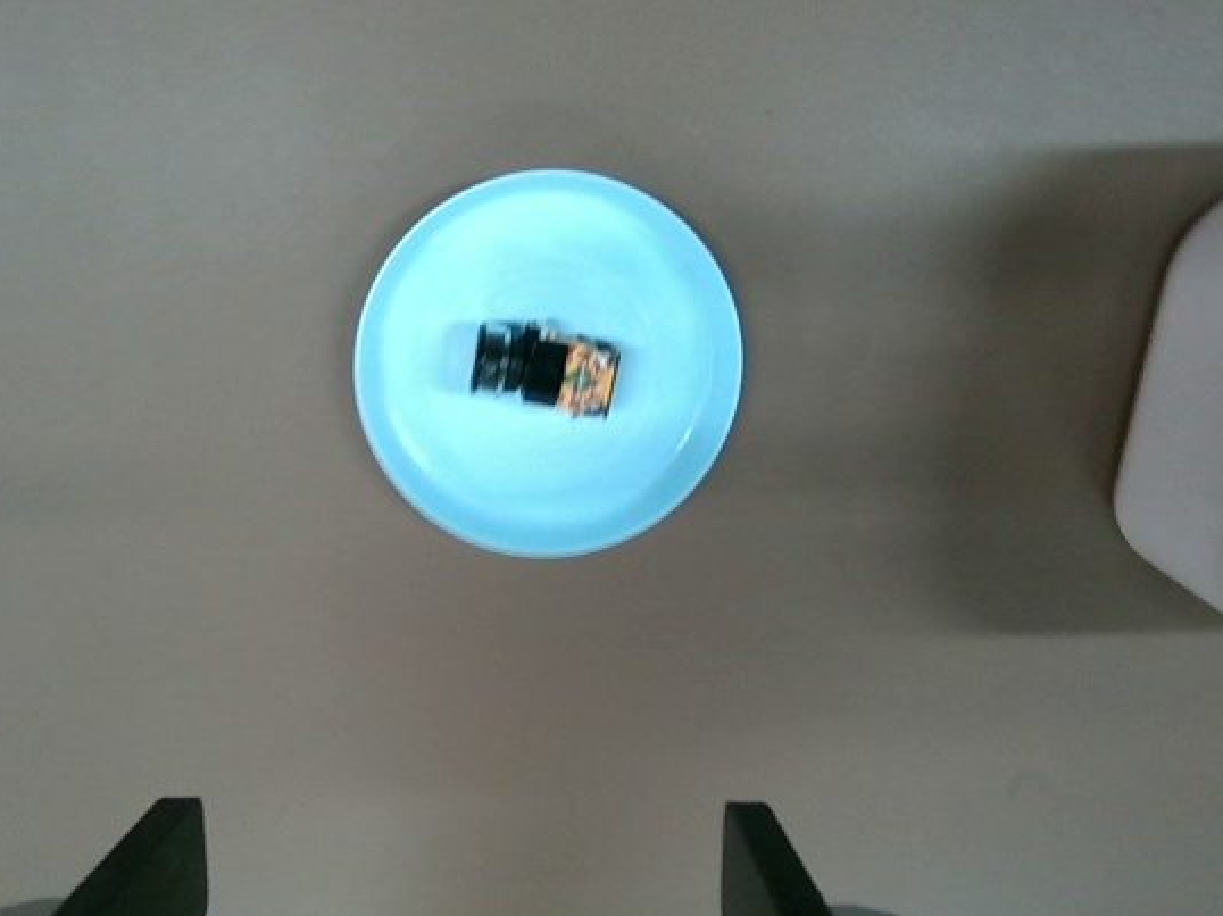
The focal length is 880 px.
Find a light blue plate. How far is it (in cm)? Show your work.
Position in the image: (585, 255)
Edges: (355, 363), (739, 363)
Size in the image = 739 - 355 = 384 px
Actual size: about 18.4 cm
Depth = focal length * actual size / size in the image = 880 * 18.4 / 384 = 42.2 cm
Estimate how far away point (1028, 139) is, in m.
0.409
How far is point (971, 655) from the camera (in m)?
0.506
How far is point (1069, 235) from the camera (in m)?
0.425
